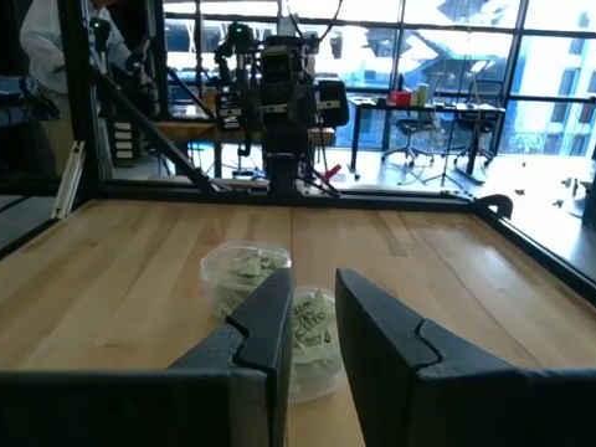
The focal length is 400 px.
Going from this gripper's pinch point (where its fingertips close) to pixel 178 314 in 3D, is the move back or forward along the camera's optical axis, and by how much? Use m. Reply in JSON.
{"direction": "forward", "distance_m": 0.303}

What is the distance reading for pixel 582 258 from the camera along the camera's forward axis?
279.1cm

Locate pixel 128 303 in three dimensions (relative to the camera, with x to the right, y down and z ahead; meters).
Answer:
(-0.182, 0.086, 0.425)

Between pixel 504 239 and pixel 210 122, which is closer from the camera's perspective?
pixel 504 239

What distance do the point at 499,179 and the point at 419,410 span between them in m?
4.853

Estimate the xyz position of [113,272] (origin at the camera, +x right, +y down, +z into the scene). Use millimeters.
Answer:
(-226, 60, 485)

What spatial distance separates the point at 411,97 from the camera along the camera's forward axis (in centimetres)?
418.8

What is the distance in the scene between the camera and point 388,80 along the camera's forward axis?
173.39 inches

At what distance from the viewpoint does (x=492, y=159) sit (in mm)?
4662

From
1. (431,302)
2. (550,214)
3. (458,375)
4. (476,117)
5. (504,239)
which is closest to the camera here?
(458,375)

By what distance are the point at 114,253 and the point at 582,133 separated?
5367mm

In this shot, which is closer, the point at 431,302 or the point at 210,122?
the point at 431,302

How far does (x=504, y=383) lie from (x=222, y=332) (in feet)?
0.143

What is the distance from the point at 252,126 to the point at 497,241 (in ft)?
1.403

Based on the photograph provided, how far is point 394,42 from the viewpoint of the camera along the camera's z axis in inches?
169.30

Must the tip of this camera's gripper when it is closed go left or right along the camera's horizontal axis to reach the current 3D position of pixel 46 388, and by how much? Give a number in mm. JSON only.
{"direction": "left", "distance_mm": 28}

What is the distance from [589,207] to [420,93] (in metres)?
1.838

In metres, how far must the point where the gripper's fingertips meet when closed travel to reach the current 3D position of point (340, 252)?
0.476

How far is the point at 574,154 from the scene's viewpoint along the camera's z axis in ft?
15.194

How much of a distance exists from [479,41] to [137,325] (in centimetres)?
487.0

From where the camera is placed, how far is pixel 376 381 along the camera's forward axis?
7.8 cm

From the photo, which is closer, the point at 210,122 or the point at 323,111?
the point at 323,111

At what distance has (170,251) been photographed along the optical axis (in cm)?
55.3

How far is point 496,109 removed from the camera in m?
4.307

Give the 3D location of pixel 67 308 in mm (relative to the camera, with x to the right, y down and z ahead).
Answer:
(-239, 88, 408)

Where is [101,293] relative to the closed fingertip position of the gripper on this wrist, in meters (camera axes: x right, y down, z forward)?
(-0.224, 0.059, 0.328)

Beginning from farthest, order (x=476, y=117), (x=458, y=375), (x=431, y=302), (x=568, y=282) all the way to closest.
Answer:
(x=476, y=117) → (x=568, y=282) → (x=431, y=302) → (x=458, y=375)
